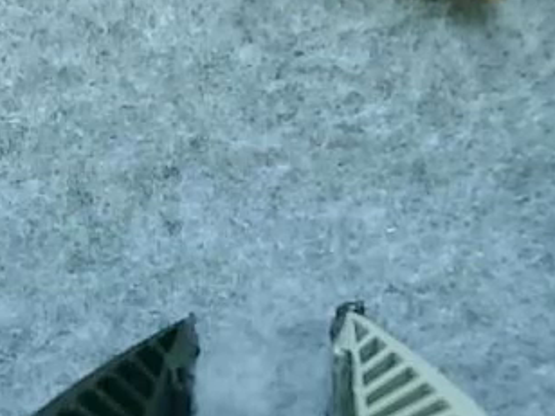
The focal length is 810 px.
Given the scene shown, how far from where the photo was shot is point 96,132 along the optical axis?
13.8cm

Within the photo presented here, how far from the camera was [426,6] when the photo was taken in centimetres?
13.3

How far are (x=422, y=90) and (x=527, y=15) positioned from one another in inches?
0.76

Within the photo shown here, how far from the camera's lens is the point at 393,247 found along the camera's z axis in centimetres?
13.1

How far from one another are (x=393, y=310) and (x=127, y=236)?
46mm

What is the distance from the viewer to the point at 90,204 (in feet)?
0.451

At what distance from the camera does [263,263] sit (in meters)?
0.133

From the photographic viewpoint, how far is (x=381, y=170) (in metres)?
0.132

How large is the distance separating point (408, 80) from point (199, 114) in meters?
0.034

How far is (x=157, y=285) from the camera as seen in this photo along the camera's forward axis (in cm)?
13.5

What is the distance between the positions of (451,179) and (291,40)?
0.034m

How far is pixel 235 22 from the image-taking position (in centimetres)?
13.6

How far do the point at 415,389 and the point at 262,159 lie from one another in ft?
0.154

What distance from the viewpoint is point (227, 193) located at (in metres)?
0.135

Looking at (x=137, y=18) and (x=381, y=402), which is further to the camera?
(x=137, y=18)

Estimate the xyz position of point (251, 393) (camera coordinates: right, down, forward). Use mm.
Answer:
(-4, 30, 132)

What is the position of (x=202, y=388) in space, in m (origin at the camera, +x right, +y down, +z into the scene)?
(-0.012, 0.030, 0.133)

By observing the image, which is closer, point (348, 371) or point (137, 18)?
point (348, 371)

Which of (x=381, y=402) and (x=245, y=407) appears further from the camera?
(x=245, y=407)

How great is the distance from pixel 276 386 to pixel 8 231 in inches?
2.10

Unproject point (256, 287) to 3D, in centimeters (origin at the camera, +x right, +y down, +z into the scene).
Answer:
(-0.3, 1.3, 13.3)
